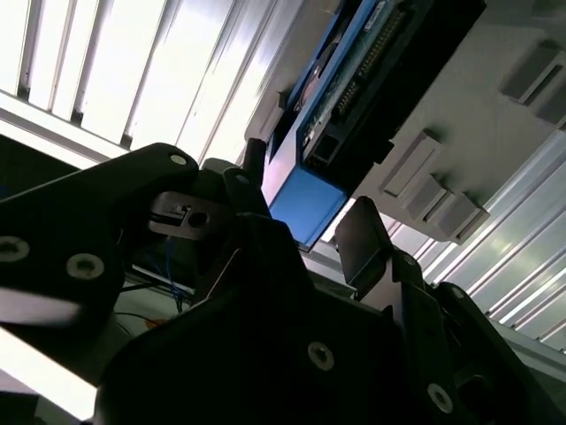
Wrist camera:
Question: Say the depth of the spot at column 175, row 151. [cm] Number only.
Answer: 10.7

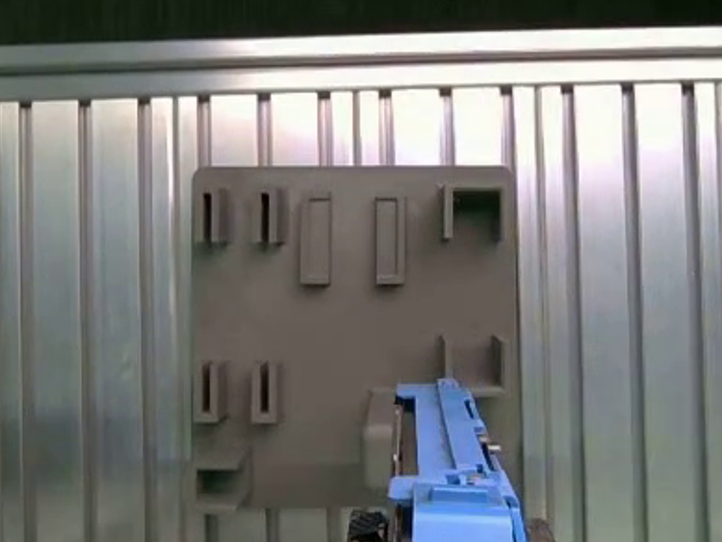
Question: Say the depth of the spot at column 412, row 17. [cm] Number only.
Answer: 127.4

